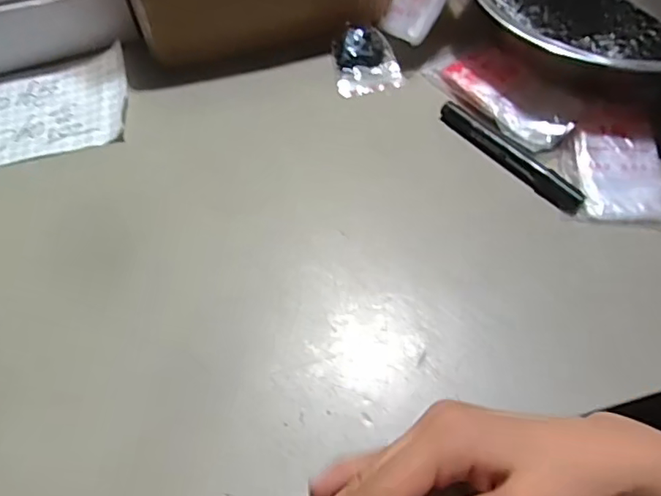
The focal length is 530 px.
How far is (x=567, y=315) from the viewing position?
37.8 centimetres

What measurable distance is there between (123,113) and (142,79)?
0.046 metres

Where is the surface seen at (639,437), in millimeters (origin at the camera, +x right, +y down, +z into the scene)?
(156, 96, 290)

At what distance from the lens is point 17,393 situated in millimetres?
361

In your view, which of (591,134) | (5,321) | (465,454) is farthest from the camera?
(591,134)

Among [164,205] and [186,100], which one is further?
[186,100]

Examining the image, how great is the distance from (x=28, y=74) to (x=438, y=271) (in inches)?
17.64

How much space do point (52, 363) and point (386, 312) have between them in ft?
0.809

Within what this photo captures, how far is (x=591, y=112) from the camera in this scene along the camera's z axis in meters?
0.445

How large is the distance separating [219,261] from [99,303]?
0.324 ft

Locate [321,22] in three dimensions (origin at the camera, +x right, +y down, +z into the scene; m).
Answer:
(-0.010, -0.228, 0.538)

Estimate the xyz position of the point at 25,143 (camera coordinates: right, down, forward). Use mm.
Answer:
(-282, -97, 466)

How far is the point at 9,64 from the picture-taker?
50.6 centimetres

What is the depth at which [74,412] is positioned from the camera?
357 mm

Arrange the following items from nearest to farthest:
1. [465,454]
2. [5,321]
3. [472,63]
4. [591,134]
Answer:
1. [465,454]
2. [5,321]
3. [591,134]
4. [472,63]

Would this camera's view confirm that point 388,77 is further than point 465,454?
Yes

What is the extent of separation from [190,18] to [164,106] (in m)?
0.083

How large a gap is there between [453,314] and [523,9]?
318mm

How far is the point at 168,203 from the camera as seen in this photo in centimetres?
44.1

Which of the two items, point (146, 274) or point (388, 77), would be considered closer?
point (146, 274)

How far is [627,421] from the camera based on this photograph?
30.7 centimetres

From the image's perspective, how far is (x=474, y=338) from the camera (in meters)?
0.363

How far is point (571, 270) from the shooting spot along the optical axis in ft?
1.315
